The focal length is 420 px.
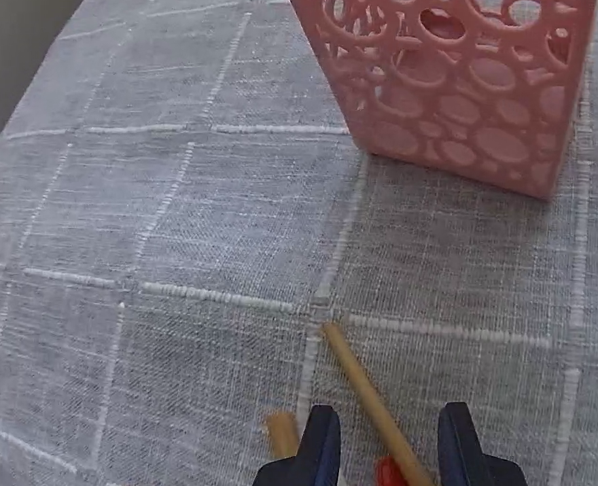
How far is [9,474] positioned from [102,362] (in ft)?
0.255

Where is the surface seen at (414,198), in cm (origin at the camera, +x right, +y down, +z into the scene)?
(3.8, -1.5, 15.4)

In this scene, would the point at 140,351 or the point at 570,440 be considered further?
the point at 140,351

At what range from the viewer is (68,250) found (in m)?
0.204

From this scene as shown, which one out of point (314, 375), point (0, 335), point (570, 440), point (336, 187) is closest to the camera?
point (570, 440)

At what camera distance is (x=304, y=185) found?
172 mm

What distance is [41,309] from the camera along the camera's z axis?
19.7cm

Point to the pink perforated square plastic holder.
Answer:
(448, 23)

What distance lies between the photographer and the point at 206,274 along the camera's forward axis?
0.171 meters

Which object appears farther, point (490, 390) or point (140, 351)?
point (140, 351)

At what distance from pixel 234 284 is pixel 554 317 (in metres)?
0.106

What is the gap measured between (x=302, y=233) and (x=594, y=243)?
97mm

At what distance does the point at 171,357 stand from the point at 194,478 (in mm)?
43

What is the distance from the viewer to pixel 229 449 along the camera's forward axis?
0.469 feet

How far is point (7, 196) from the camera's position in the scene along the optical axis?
244 mm

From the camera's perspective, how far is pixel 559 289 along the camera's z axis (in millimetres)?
125

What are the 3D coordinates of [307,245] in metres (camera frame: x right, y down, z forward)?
(0.003, 0.001, 0.161)

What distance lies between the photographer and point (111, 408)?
163 millimetres
